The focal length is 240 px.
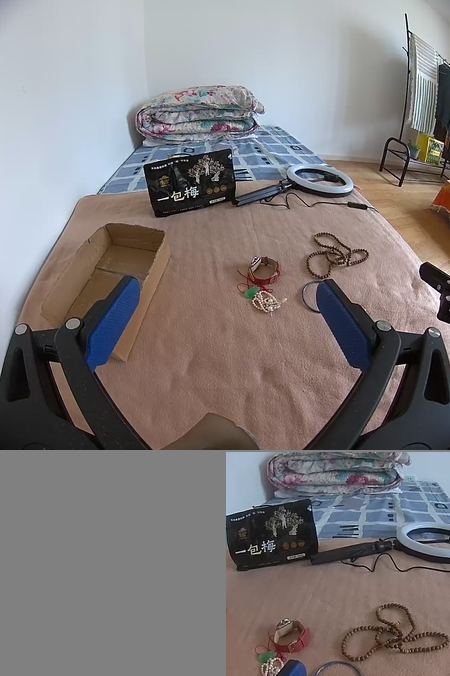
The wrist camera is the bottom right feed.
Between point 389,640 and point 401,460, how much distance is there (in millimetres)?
992

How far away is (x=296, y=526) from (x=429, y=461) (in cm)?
128.7

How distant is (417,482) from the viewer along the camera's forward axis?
1.48m

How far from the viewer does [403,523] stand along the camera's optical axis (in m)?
0.83

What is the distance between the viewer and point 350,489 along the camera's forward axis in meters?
1.22

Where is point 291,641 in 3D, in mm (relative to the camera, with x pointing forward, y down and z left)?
(385, 125, 83)

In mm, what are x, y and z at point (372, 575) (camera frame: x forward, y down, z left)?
(528, 25, -77)

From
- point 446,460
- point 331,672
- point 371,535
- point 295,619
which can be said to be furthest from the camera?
point 446,460

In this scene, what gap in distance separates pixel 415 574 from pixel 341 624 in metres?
0.21

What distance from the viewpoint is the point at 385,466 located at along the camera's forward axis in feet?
3.67

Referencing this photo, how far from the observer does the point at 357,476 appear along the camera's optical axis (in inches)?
46.72

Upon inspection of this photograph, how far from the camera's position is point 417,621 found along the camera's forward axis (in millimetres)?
387

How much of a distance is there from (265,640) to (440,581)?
37.0 cm

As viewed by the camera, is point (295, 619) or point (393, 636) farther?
point (295, 619)

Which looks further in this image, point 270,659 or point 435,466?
point 435,466

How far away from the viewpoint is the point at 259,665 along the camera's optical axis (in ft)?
1.13

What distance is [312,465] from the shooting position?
3.902 ft

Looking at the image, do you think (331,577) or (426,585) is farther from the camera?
(331,577)

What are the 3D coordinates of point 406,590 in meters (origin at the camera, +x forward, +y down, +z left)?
(0.468, 0.052, -0.137)

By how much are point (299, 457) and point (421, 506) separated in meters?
0.67

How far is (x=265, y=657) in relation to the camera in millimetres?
356

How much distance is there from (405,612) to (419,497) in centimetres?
89.5

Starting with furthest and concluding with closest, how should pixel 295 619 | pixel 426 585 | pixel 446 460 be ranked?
pixel 446 460, pixel 426 585, pixel 295 619
